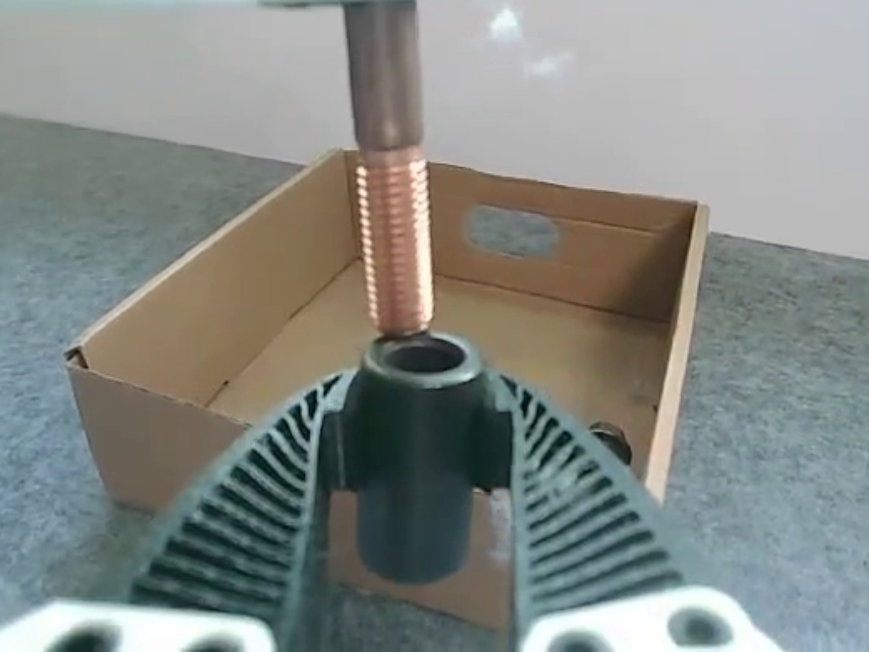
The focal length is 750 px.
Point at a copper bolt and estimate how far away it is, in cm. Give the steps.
Location: (391, 177)
Endpoints: (390, 150), (399, 334)
Size in pixels = sqrt((399 - 390)^2 + (334 - 150)^2) = 184 px
Actual size: about 2.9 cm
Distance from the camera = focal length * actual size / size in pixels = 750 * 2.9 / 184 = 11.8 cm
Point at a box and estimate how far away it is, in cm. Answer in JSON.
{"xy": [257, 314], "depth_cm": 31.6}
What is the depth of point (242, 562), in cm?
8.2
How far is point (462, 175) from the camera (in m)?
0.39
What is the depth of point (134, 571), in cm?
7.8
